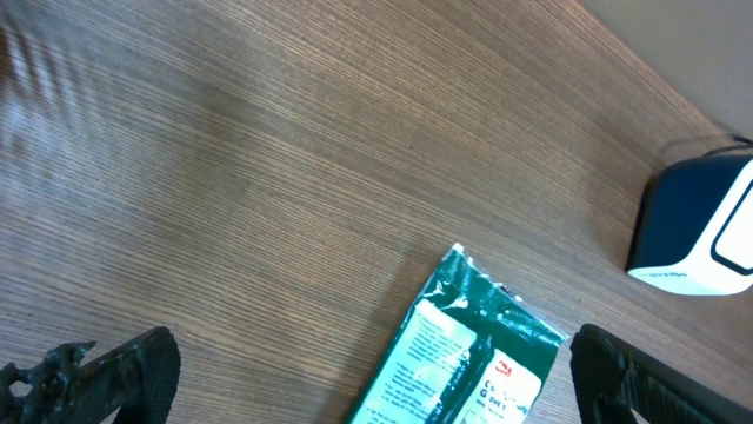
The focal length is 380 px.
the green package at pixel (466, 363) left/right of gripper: Right
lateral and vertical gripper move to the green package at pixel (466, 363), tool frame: Right: 6 centimetres and down: 15 centimetres
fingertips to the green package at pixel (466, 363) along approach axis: 13 centimetres
